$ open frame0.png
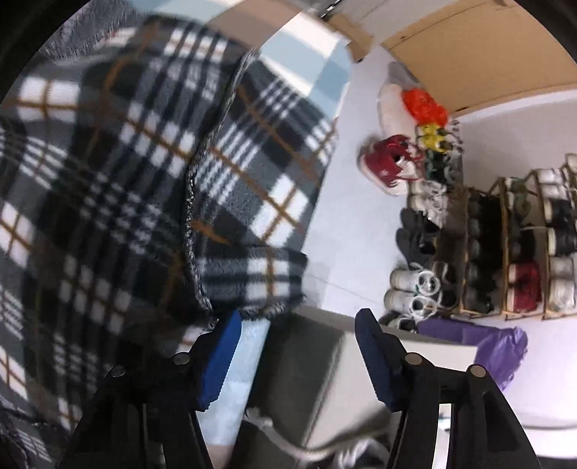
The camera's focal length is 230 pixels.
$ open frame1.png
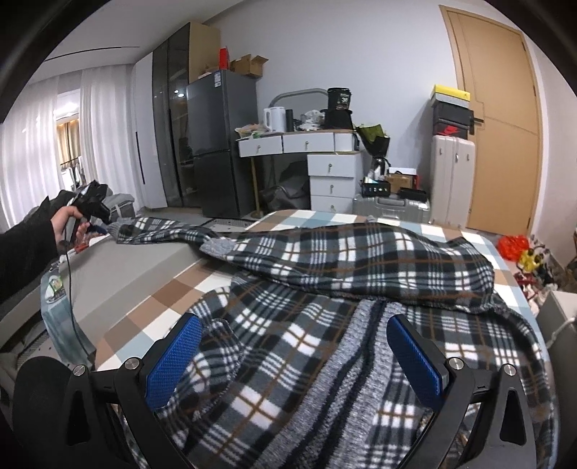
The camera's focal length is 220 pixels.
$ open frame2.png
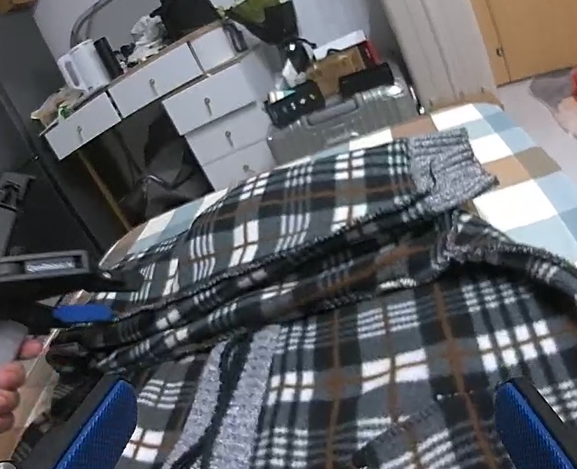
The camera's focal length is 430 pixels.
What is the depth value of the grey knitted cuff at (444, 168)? I'd estimate 36.0 centimeters.
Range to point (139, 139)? I'd say 201.1 centimeters.
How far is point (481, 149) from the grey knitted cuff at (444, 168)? It's about 11.6 centimeters.
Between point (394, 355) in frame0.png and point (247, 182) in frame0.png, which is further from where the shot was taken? Point (247, 182) in frame0.png.
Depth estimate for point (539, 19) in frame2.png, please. I'd say 144.5 centimeters.
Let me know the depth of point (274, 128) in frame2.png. Its depth is about 129.9 centimeters.
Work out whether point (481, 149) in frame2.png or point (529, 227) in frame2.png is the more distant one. It's point (481, 149) in frame2.png.
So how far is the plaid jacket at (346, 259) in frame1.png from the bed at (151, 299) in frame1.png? Just about 33.8 centimeters.
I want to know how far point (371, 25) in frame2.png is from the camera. 161.1 centimeters.
